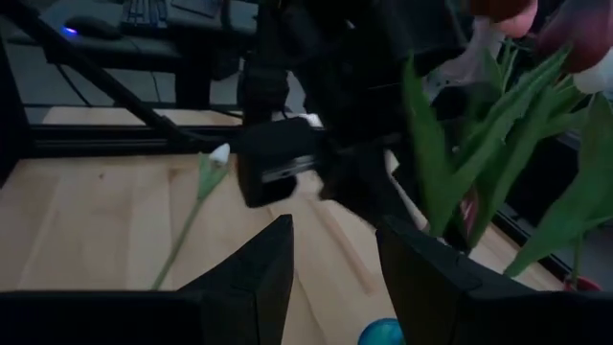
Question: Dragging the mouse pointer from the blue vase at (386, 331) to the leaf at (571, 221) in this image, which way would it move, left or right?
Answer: right

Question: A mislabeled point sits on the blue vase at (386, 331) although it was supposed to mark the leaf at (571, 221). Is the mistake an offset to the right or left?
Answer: left

